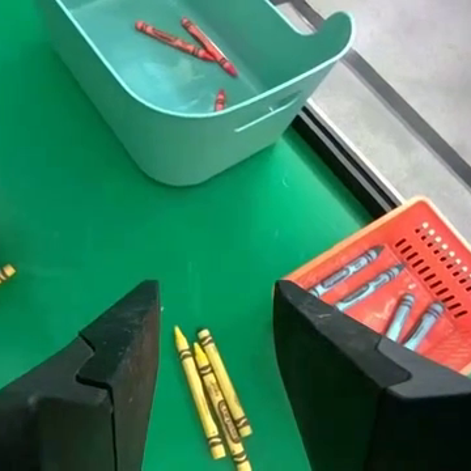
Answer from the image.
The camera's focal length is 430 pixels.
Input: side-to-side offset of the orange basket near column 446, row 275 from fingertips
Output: 19cm right
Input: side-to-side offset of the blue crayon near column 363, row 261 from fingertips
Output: 14cm right
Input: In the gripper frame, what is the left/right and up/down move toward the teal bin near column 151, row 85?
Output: 4cm left; 4cm up
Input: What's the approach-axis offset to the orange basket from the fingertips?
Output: 20cm
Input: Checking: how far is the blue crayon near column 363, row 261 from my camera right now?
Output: 35cm
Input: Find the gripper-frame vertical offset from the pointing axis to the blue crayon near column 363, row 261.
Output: 9cm down
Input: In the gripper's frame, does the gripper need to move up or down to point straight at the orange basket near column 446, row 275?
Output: down
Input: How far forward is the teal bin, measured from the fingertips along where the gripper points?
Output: 34cm
